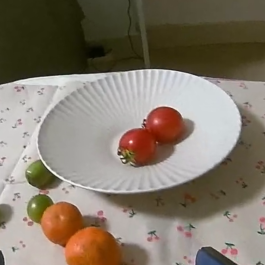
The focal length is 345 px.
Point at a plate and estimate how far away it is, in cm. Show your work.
Position in the image: (213, 99)
Edge pixels: (36, 140), (241, 123)
Apparent size = √((241 - 36)² + (140 - 123)²) = 206 px
Real size ≈ 20.9 cm
Depth = focal length × real size / apparent size = 345 × 20.9 / 206 = 35.0 cm
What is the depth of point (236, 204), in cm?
30.0
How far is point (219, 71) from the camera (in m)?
1.14
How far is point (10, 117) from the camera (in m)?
0.48
